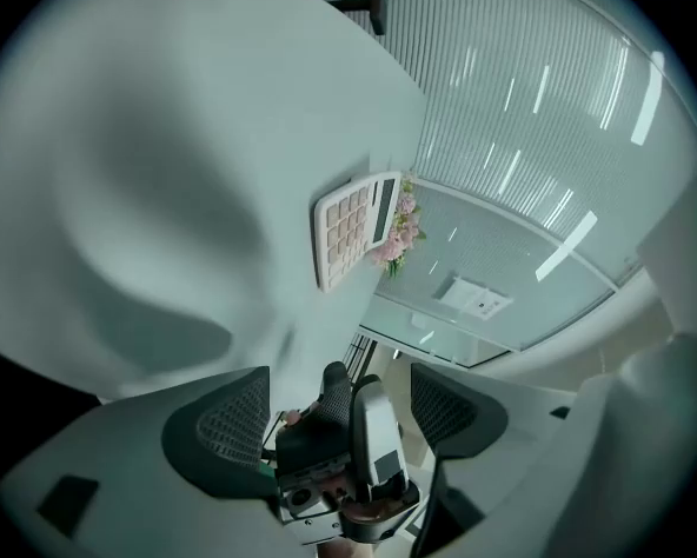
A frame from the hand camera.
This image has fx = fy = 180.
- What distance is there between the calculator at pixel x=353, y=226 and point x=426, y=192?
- ~35.2 inches.
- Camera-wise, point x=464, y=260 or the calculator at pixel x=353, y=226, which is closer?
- The calculator at pixel x=353, y=226.
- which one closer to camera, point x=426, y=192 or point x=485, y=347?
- Point x=426, y=192.
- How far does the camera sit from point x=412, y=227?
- ~14.3 inches.
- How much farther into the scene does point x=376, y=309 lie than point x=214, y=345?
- ~83.1 inches.
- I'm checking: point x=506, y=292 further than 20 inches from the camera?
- Yes.
